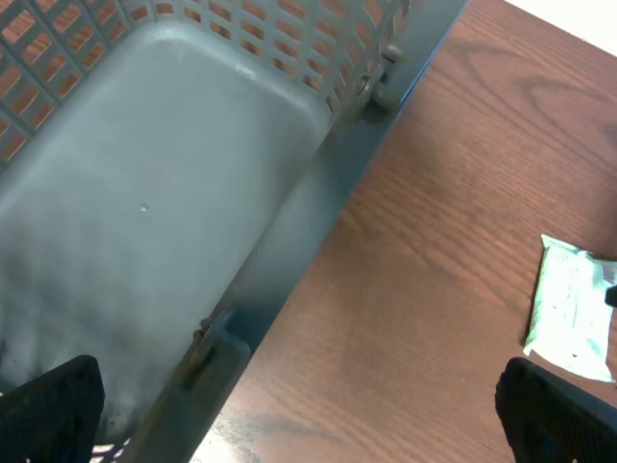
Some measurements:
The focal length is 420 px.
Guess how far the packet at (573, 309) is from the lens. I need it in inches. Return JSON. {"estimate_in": 16.7}
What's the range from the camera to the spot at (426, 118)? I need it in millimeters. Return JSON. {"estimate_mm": 465}
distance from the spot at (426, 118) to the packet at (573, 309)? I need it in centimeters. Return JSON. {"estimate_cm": 24.8}
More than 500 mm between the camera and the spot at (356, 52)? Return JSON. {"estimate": false}
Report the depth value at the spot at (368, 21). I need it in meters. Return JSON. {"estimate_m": 0.289}
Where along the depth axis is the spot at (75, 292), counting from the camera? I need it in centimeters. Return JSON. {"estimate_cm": 37.4}
